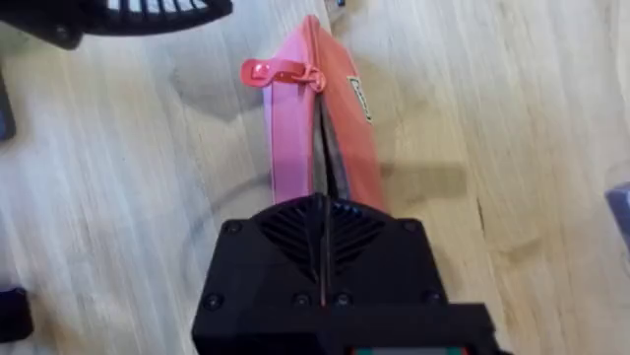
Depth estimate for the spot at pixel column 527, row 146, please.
Roughly 30.9 centimetres

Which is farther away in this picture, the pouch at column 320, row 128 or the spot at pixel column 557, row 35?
The spot at pixel column 557, row 35

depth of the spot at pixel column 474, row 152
Roughly 31.0 centimetres

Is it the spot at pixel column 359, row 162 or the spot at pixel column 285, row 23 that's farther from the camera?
The spot at pixel column 285, row 23

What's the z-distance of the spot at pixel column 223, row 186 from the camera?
Roughly 31.4 centimetres

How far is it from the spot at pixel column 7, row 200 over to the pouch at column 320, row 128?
Roughly 29.8 centimetres

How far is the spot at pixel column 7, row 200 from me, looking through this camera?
Roughly 31.7 centimetres

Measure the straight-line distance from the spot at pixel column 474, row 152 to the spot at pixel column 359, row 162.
Roughly 13.0 centimetres

